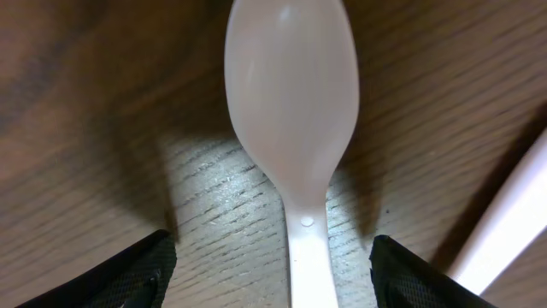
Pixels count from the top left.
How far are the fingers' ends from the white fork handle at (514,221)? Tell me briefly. Around 3.3 inches, I'd say.
